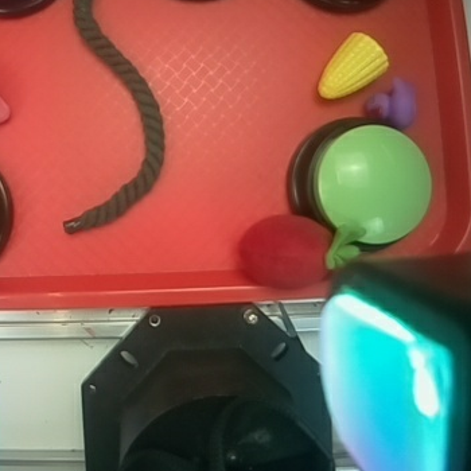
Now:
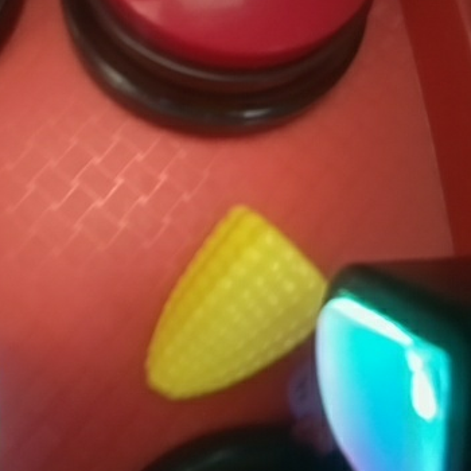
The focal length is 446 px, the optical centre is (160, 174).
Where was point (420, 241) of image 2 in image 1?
[419, 60]
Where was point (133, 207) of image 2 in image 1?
[306, 39]
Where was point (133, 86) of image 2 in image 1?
out of view
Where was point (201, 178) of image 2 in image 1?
[332, 29]
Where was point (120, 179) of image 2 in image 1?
[300, 28]
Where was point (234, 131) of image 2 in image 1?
[345, 11]
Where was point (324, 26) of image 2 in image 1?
out of view
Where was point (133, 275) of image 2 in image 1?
[306, 63]
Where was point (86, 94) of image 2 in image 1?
out of view
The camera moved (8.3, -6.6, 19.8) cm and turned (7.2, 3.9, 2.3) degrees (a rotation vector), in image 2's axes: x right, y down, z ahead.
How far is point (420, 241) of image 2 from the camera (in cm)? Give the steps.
Same point in image 1: (419, 60)
Lens distortion: too large to triangulate
Estimated depth ≈ 12.3 cm
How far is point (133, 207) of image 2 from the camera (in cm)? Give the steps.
Same point in image 1: (306, 39)
Lens distortion: small
With the camera's turn undone = (306, 39) rotated by (-7.2, -3.9, -2.3) degrees = (265, 95)
Shift in x = 265 - 133 = 132 px
Pixels from centre = 265 - 160 = 105 px
Depth = (focal length × move right - pixels from centre × move ahead) / shift = (446 × 8.3 - 105 × 19.8) / 132 = (3701.8 - 2079) / 132 = 1622.8 / 132 = 12.3 cm
